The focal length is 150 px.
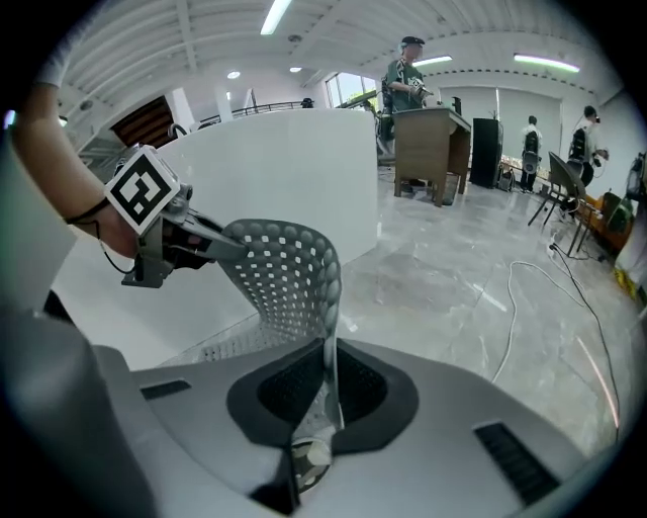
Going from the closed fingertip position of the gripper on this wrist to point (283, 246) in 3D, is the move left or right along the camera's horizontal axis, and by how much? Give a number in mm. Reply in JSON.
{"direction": "left", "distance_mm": 53}

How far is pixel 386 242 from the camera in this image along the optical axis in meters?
0.756

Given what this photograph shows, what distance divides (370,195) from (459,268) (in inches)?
19.15

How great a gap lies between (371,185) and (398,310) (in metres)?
0.468

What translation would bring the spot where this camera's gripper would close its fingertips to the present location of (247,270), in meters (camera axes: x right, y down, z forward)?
(-0.121, -0.040, 0.118)

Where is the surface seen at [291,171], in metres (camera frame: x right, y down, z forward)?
(-0.100, -0.250, 0.377)

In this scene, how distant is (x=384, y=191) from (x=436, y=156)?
27.34 inches

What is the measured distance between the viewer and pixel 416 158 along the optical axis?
3.218 feet

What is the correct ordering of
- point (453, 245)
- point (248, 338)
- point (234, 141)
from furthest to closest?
point (453, 245)
point (248, 338)
point (234, 141)

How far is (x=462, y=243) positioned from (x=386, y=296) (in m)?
0.574

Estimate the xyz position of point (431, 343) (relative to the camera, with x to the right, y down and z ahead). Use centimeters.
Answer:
(28.7, 22.5, 34.8)

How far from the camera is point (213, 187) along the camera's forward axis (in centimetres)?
29.4

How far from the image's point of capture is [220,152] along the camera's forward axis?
26.2cm

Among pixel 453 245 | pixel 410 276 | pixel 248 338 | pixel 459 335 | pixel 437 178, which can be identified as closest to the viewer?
pixel 459 335

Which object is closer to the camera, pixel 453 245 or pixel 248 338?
pixel 248 338

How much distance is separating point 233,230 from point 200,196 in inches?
8.45

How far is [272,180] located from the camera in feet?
1.190

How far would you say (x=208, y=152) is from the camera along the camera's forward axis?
0.812 feet

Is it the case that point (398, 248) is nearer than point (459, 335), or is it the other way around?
point (459, 335)

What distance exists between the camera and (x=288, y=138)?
1.070 feet

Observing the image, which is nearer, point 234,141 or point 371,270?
point 234,141

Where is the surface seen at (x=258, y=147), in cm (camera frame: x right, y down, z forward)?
(-17.0, -28.2, 30.2)

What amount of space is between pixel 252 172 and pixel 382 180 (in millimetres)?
2190

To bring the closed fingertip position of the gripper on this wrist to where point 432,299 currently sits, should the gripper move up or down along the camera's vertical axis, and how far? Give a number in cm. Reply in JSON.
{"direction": "down", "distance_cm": 7.4}

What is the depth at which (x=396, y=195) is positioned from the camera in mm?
1327

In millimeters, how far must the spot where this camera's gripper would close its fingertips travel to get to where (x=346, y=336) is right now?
358

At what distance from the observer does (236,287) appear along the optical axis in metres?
0.435
